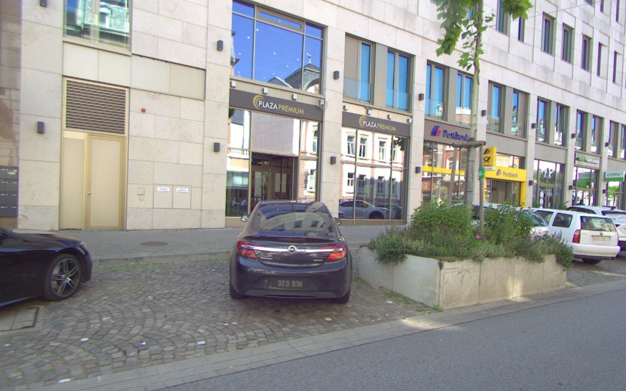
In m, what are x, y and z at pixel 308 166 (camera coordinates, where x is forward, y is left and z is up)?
(43.66, 0.58, 3.16)

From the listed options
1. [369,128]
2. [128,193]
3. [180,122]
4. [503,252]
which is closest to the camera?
[503,252]

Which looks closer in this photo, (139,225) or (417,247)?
(417,247)

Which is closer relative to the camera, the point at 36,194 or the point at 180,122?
the point at 36,194

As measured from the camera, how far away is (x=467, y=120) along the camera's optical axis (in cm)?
779

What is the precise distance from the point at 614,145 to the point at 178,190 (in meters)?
33.1

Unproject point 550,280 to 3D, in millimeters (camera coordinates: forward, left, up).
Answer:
(7823, -4719, -1636)

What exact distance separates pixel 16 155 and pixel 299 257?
942cm

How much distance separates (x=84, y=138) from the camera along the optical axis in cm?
1099

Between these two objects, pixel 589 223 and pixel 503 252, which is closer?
pixel 503 252

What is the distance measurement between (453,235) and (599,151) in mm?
29558

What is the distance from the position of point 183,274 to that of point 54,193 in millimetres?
6115

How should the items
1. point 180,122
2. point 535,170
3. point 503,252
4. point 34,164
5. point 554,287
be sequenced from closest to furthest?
point 503,252, point 554,287, point 34,164, point 180,122, point 535,170

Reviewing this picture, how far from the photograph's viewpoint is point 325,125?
1560 cm

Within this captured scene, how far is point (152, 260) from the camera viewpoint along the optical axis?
805 centimetres

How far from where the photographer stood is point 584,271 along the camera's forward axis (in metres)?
9.81

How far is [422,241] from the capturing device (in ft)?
21.2

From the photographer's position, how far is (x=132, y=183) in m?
11.6

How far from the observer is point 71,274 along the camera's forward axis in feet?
18.1

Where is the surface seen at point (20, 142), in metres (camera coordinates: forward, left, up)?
(9.95, 7.83, 1.36)

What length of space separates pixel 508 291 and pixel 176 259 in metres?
6.61

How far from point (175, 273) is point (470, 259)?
17.0ft

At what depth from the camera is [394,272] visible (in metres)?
6.60
